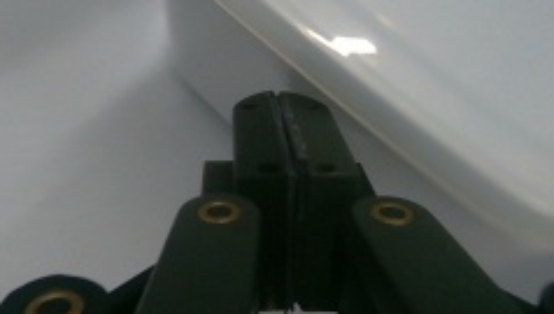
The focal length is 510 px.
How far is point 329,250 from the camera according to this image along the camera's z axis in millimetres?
85

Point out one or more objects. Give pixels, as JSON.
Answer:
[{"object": "white box", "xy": [494, 19]}]

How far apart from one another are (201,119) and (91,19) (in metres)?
0.05

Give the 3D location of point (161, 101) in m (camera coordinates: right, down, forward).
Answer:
(-0.035, -0.017, 0.148)

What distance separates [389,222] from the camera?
0.08m

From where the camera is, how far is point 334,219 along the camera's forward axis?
8.4cm

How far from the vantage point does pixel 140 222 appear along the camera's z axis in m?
0.13

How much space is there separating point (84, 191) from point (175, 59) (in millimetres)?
48

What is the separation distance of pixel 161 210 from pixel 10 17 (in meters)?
0.08

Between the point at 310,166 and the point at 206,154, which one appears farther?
the point at 206,154

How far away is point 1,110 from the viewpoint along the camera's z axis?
5.43 inches

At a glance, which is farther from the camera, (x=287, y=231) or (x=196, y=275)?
(x=287, y=231)

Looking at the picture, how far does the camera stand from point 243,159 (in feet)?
0.29

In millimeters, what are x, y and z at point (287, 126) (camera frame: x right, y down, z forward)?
(2, -6, 101)

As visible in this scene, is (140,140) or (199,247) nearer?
(199,247)

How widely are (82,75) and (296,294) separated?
0.10 meters

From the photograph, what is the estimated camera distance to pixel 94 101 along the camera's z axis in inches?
5.68

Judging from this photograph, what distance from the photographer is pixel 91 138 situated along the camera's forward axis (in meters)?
0.14
